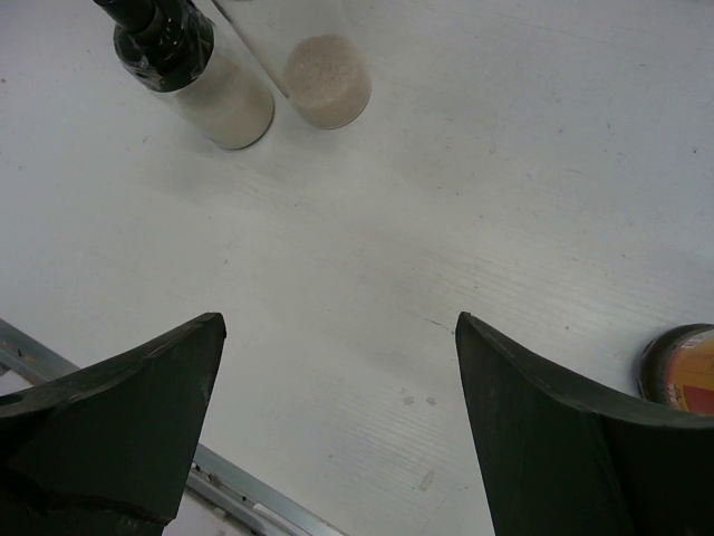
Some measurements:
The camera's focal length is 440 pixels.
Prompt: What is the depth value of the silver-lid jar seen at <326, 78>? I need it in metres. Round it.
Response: Around 0.28 metres

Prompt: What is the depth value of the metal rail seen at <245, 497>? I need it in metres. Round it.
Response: Around 0.32 metres

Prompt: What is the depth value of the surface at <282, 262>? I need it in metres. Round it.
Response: Around 0.34 metres

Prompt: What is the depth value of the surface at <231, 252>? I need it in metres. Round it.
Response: Around 0.35 metres

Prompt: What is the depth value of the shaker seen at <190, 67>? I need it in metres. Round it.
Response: Around 0.27 metres

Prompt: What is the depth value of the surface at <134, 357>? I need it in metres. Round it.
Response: Around 0.10 metres

